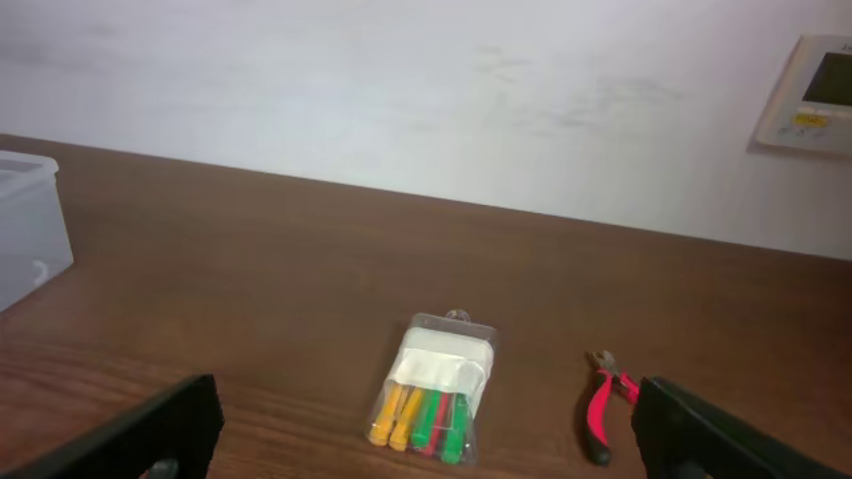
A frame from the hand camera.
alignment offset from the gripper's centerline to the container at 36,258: Left: 328 millimetres, then down: 95 millimetres
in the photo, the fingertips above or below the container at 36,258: Below
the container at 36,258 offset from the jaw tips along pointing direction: 248 millimetres
